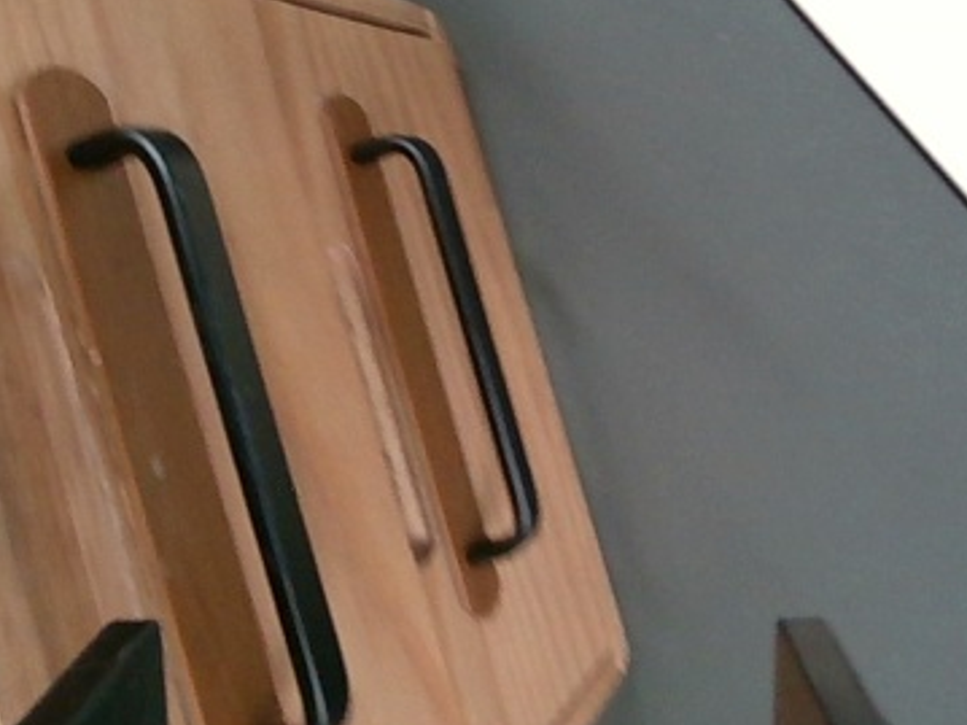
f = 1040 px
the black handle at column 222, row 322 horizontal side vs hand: Left
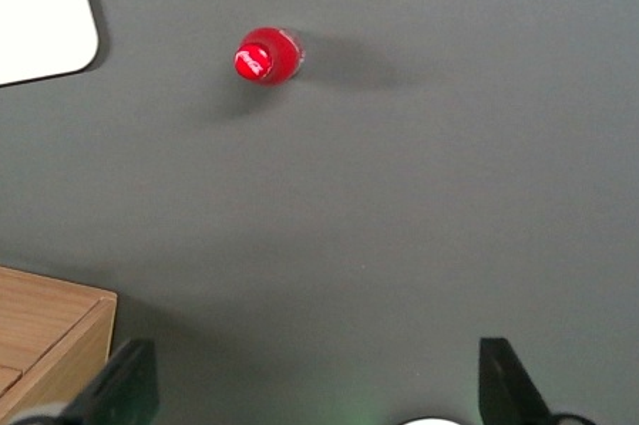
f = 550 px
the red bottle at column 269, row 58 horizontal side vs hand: Left
